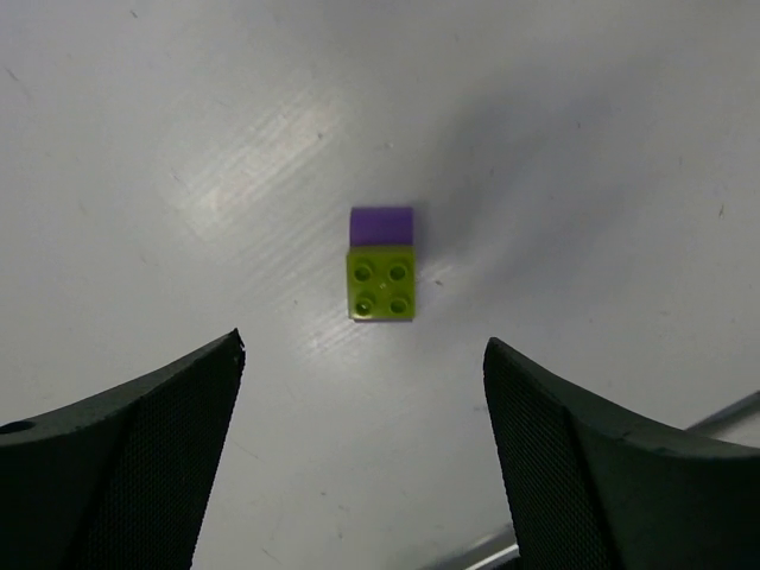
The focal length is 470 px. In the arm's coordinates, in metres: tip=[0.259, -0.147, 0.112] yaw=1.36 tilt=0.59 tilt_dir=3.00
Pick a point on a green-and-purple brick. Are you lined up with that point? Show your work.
Green-and-purple brick: at (380, 265)
Going straight down, the gripper lands at: (373, 283)
Offset right in the picture ≈ 0.003 m
Offset up in the picture ≈ 0.008 m
Picture right, in the arm's axes = (cos(yaw), sin(yaw)) = (cos(1.36), sin(1.36)) = (0.209, 0.978)
Picture up, in the arm's axes = (-sin(yaw), cos(yaw)) = (-0.978, 0.209)
Move = offset right × picture right + offset up × picture up = 0.003 × (0.209, 0.978) + 0.008 × (-0.978, 0.209) = (-0.007, 0.005) m
Target = tip + move = (0.259, -0.147) + (-0.007, 0.005) = (0.252, -0.142) m
Length of the move = √((-0.007)² + 0.005²) = 0.009 m
Lined up (within 0.02 m)? 0.009 < 0.02, so yes
